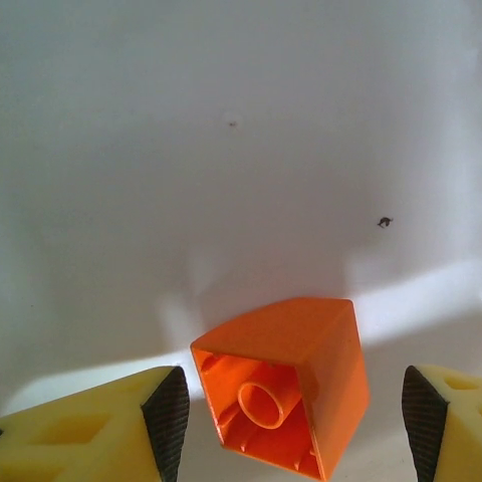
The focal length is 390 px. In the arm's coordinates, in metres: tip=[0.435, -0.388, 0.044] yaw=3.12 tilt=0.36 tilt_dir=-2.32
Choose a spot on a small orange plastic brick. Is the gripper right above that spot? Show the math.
Small orange plastic brick: at (280, 369)
Going straight down, the gripper lands at: (295, 384)
Offset right in the picture ≈ -0.004 m
Offset up in the picture ≈ 0.006 m
Picture right, in the arm's axes = (cos(yaw), sin(yaw)) = (cos(3.12), sin(3.12)) = (-1.000, 0.022)
Picture up, in the arm's axes = (-sin(yaw), cos(yaw)) = (-0.022, -1.000)
Move = offset right × picture right + offset up × picture up = -0.004 × (-1.000, 0.022) + 0.006 × (-0.022, -1.000) = (0.004, -0.006) m
Target = tip + move = (0.435, -0.388) + (0.004, -0.006) = (0.439, -0.394) m
Length of the move = √(0.004² + (-0.006)²) = 0.007 m
Lined up (within 0.02 m)? 0.007 < 0.02, so yes
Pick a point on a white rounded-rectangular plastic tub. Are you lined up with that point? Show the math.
White rounded-rectangular plastic tub: at (182, 165)
Going straight down, the gripper lands at: (295, 384)
Offset right in the picture ≈ -0.023 m
Offset up in the picture ≈ 0.053 m
Picture right, in the arm's axes = (cos(yaw), sin(yaw)) = (cos(3.12), sin(3.12)) = (-1.000, 0.022)
Picture up, in the arm's axes = (-sin(yaw), cos(yaw)) = (-0.022, -1.000)
Move = offset right × picture right + offset up × picture up = -0.023 × (-1.000, 0.022) + 0.053 × (-0.022, -1.000) = (0.022, -0.054) m
Target = tip + move = (0.435, -0.388) + (0.022, -0.054) = (0.457, -0.442) m
Length of the move = √(0.022² + (-0.054)²) = 0.058 m
Lined up (within 0.02 m)? 0.058 ≥ 0.02, so no
